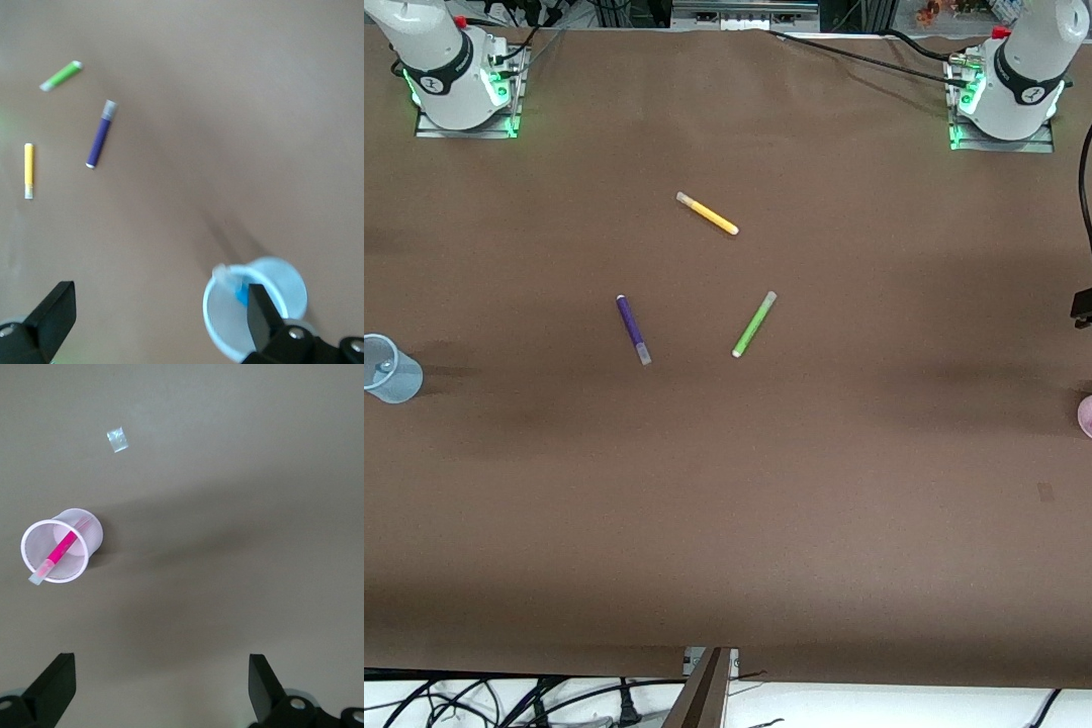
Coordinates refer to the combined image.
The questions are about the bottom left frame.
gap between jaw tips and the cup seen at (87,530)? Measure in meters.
0.298 m

